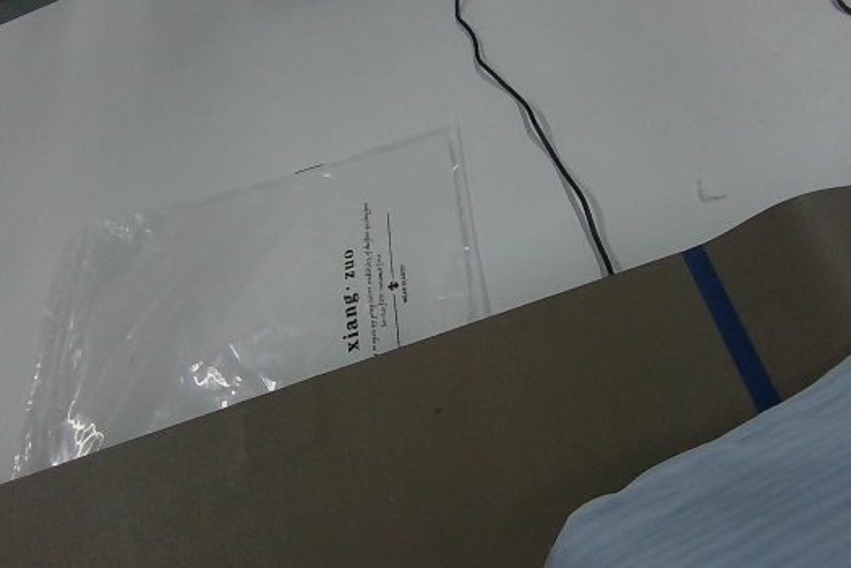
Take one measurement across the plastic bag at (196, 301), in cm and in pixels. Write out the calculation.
True size ≈ 34.5 cm
Opposite edges: (39, 356), (467, 209)
Size in pixels = √((467 − 39)² + (356 − 209)²) = 453 px
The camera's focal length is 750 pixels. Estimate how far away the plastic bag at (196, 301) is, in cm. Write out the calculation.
Depth = focal length × true size ÷ size in pixels = 750 × 34.5 ÷ 453 = 57.1 cm
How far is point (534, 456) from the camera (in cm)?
31.8
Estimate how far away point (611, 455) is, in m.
0.309
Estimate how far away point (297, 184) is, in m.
0.601
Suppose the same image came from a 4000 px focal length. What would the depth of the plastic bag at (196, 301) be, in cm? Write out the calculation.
Depth = focal length × true size ÷ size in pixels = 4000 × 34.5 ÷ 453 = 304.6 cm
